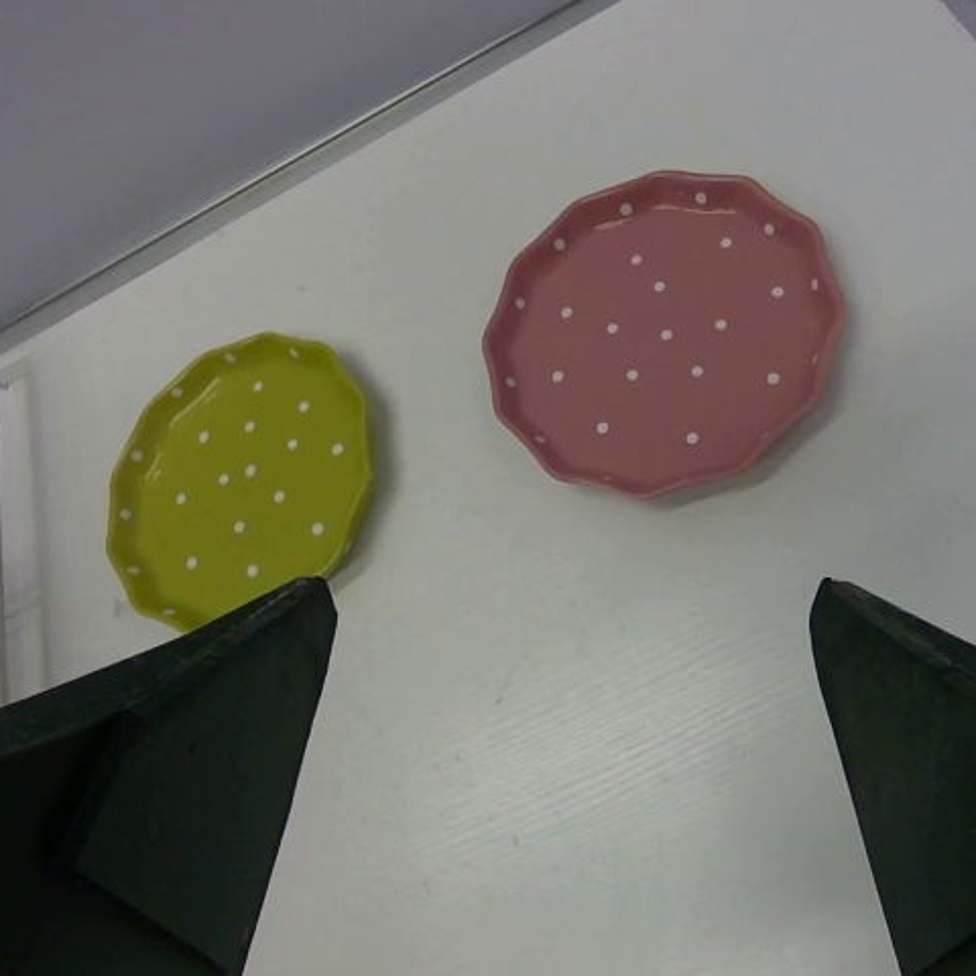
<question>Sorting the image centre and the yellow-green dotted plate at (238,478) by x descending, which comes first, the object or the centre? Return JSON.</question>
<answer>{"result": "the centre"}</answer>
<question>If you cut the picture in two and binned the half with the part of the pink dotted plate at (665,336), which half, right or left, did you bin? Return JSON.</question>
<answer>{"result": "right"}</answer>
